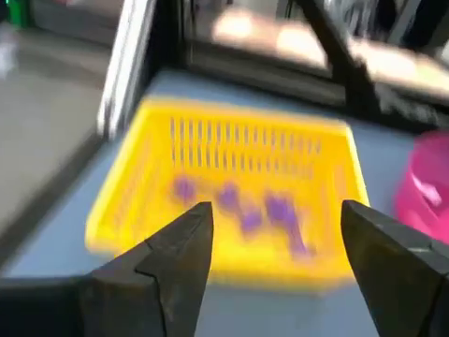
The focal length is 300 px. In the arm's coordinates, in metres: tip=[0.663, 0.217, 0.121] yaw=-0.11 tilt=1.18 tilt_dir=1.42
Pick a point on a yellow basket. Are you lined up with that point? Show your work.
Yellow basket: pixel (284, 153)
Going straight down, the gripper lands at: (247, 328)
Gap right in the picture: about 0.024 m
Gap up in the picture: about 0.112 m
Picture right, in the arm's axes = (cos(yaw), sin(yaw)) = (cos(-0.11), sin(-0.11)) = (0.994, -0.110)
Picture up, in the arm's axes = (-sin(yaw), cos(yaw)) = (0.110, 0.994)
Move = gap right * picture right + gap up * picture up = 0.024 * (0.994, -0.110) + 0.112 * (0.110, 0.994) = (0.036, 0.109) m
Goal = tip + move = (0.663, 0.217) + (0.036, 0.109) = (0.699, 0.326) m
Length of the move = sqrt(0.036^2 + 0.109^2) = 0.115 m
Lined up (within 0.02 m)? 0.115 >= 0.02, so no
